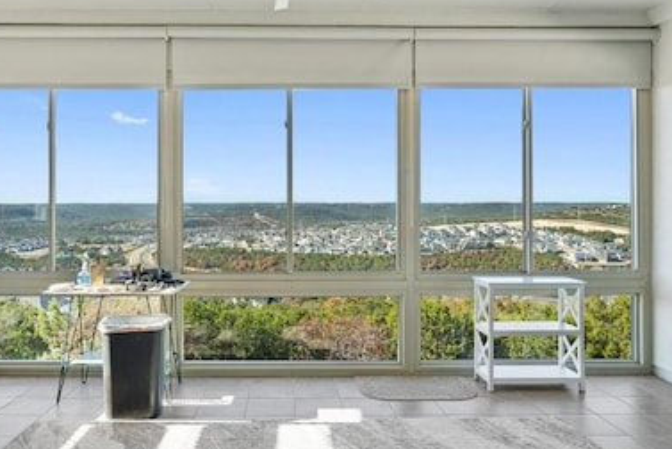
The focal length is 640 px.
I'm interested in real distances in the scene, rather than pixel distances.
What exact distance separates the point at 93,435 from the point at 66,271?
65.0 inches

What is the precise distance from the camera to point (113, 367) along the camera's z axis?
12.4ft

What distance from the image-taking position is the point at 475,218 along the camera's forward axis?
4.99m

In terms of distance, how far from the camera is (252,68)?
4665 mm

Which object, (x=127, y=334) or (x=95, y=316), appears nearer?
(x=127, y=334)

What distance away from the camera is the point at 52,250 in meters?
4.73

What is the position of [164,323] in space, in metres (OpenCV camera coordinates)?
(-1.06, 0.61, 3.94)

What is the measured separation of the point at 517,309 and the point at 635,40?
7.08ft

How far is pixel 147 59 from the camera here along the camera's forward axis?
181 inches

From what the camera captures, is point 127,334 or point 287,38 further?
point 287,38

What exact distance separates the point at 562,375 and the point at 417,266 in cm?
122

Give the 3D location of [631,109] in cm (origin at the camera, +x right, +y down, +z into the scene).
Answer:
(224, -88, 505)

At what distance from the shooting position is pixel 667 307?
4.81m

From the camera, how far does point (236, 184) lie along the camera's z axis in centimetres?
484

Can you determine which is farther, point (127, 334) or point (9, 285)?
point (9, 285)

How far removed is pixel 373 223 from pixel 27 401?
8.82 ft

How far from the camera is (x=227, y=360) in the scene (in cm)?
484

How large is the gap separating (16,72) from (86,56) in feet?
1.71

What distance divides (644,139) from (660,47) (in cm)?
68

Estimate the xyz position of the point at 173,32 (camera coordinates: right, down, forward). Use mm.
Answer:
(-1183, -1395, 4565)

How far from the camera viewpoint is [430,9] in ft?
15.4
